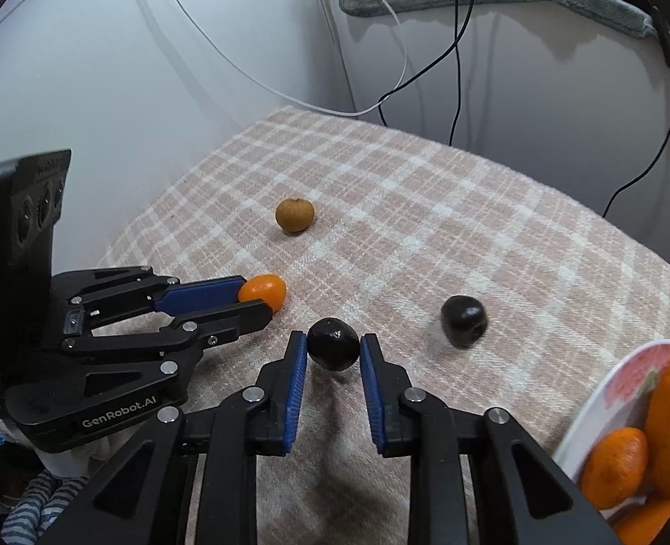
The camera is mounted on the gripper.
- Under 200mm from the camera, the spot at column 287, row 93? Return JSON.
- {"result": false}
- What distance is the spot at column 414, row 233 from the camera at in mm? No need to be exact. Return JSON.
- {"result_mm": 178}
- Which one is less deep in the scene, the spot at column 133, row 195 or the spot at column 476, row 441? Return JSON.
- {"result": "spot at column 476, row 441"}
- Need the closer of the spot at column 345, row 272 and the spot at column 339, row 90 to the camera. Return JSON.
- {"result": "spot at column 345, row 272"}
